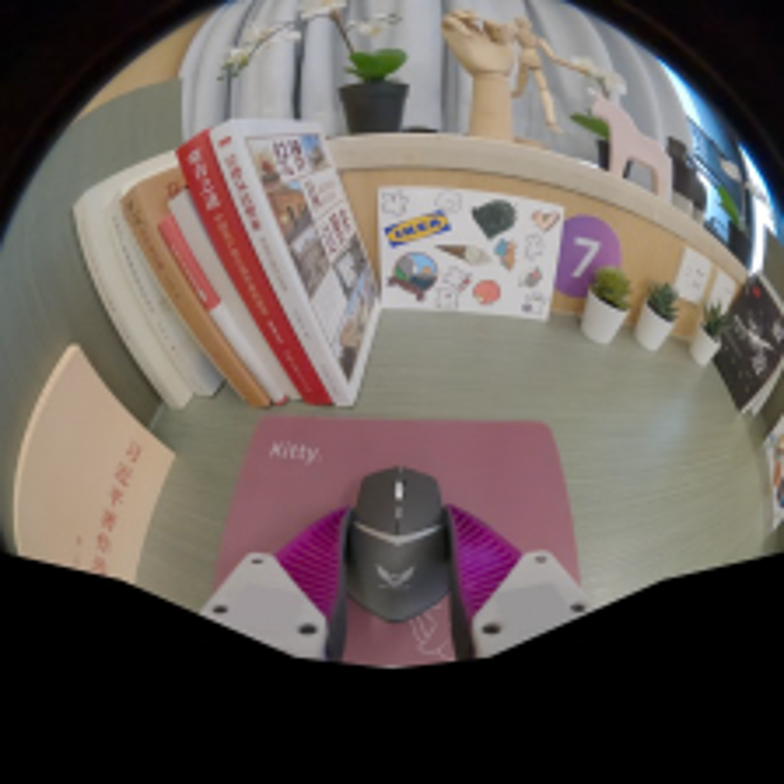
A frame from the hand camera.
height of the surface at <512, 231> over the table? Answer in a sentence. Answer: Its height is 10.8 centimetres.
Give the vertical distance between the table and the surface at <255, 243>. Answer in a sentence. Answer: It's 15.7 centimetres up.
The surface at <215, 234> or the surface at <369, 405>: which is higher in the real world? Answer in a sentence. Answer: The surface at <215, 234> is higher.
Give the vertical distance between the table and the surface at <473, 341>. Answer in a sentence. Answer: Its height is 0.0 centimetres.
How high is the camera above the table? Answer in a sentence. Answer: It's 21.3 centimetres up.
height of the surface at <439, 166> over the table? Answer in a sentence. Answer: Its height is 17.5 centimetres.
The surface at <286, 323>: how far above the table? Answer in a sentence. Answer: Its height is 9.4 centimetres.
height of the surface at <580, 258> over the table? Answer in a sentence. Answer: Its height is 8.6 centimetres.
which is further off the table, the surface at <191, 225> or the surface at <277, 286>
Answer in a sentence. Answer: It's the surface at <191, 225>.
